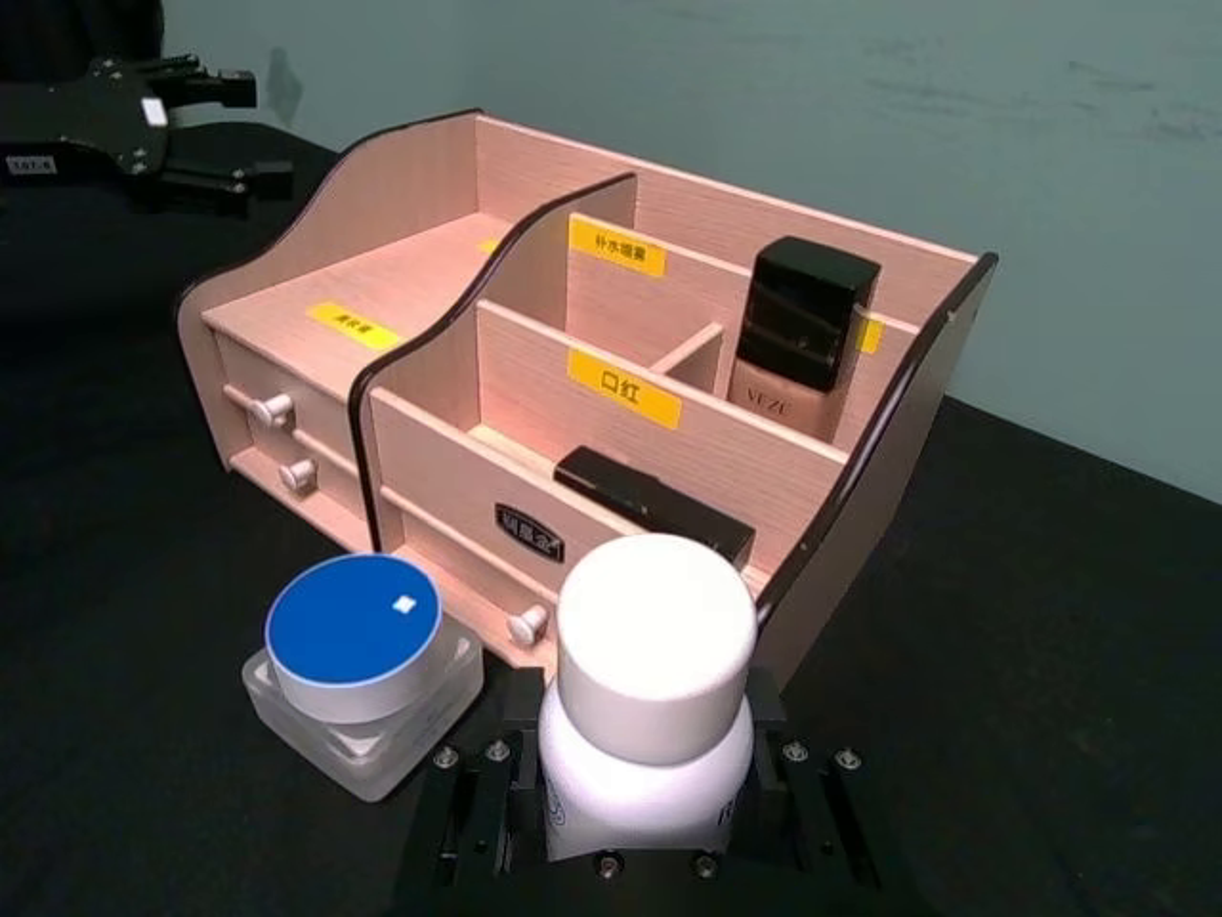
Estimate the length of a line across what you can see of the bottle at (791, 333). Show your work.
Real size ≈ 4.0 cm
Endpoints: (743, 321), (856, 351)
Apparent size = sqrt((856 - 743)^2 + (351 - 321)^2) = 117 px
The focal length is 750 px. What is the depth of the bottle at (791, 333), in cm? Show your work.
Depth = focal length * real size / apparent size = 750 * 4.0 / 117 = 25.6 cm
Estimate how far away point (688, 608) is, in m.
0.12
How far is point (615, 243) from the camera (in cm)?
31.9
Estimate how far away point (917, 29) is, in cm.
40.0
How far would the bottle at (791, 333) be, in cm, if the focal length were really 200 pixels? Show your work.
Depth = focal length * real size / apparent size = 200 * 4.0 / 117 = 6.8 cm
